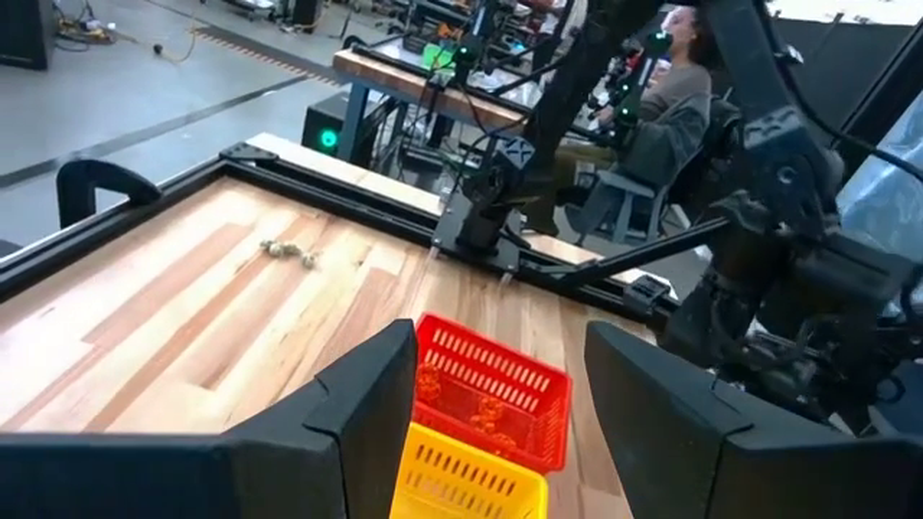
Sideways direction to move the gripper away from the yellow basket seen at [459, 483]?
Right

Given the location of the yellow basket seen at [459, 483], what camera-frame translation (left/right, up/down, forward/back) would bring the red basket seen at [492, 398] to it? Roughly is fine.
Left 1 inch / down 1 inch / back 4 inches

